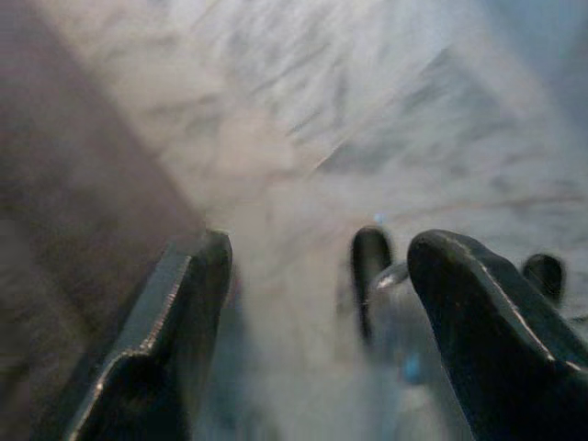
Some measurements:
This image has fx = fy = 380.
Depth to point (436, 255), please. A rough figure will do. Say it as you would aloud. Ninety millimetres.
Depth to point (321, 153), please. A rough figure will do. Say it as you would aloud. Six hundred twenty-seven millimetres.
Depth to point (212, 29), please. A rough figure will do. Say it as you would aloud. Six hundred thirty-four millimetres.
